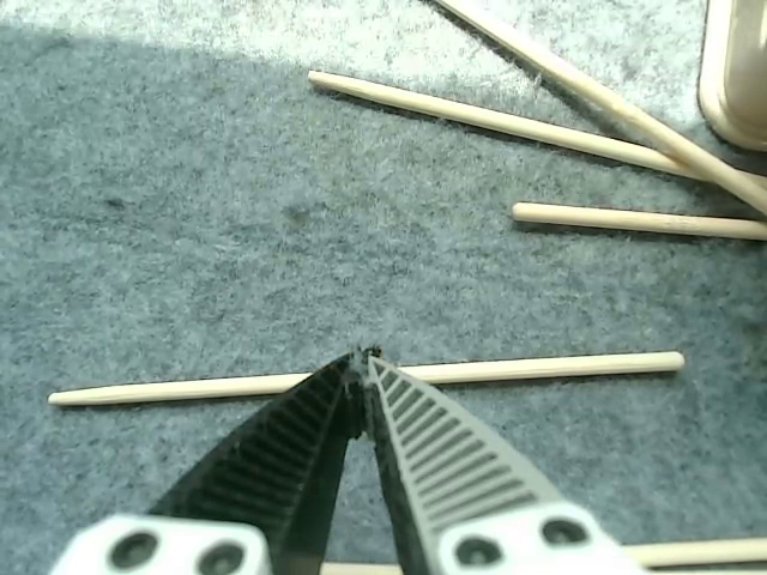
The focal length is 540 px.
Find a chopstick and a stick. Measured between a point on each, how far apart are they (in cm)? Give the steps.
Chopstick: pixel (400, 98), depth ≈ 17.7 cm
Stick: pixel (475, 371), depth ≈ 16.2 cm
Gap in the image plane ≈ 9.0 cm
Depth gap = 17.7 - 16.2 = 1.5 cm
Total distance = √(gap in the image plane² + depth gap²) = √(9.0² + 1.5²) = 9.1 cm
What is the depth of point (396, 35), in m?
0.185
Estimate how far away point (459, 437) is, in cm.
9.6
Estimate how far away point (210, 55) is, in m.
0.189
